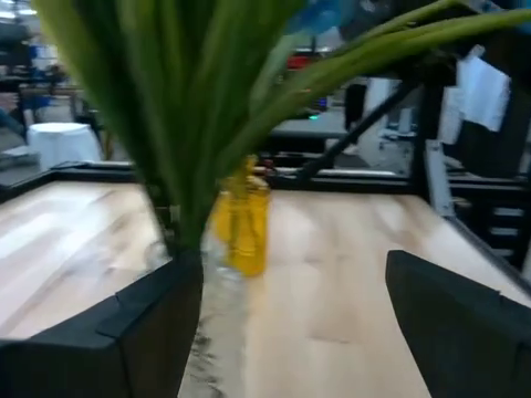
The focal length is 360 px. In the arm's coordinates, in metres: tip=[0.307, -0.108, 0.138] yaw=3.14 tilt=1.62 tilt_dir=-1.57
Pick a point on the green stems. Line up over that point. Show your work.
Green stems: pixel (173, 100)
Going straight down, the gripper lands: below the picture
Error right in the picture: about -0.043 m
Error up in the picture: about 0.022 m
Picture right, in the arm's axes = (cos(yaw), sin(yaw)) = (cos(3.14), sin(3.14)) = (-1.000, 0.002)
Picture up, in the arm's axes = (-sin(yaw), cos(yaw)) = (-0.002, -1.000)
Move = error right * picture right + error up * picture up = -0.043 * (-1.000, 0.002) + 0.022 * (-0.002, -1.000) = (0.043, -0.022) m
Target = tip + move = (0.307, -0.108) + (0.043, -0.022) = (0.350, -0.130) m
Distance to move = sqrt(0.043^2 + (-0.022)^2) = 0.048 m
Lined up to begin with (within 0.02 m)? 0.048 >= 0.02, so no
